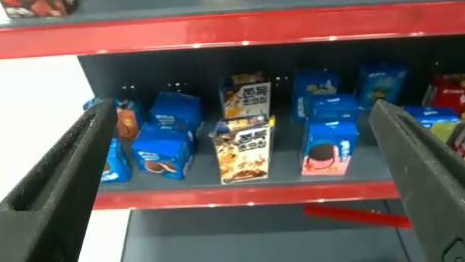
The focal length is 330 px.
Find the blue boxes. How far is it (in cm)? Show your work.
Location: (168, 141)
Edges: (132, 144), (192, 156)
Span in the image = √((192 - 132)² + (156 - 144)²) = 61 px
True span ≈ 13.2 cm
Depth = focal length · true span / span in the image = 330 · 13.2 / 61 = 71.4 cm
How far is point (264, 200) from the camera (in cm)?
74.2
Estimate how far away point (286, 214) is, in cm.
108.8
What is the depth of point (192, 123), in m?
0.781
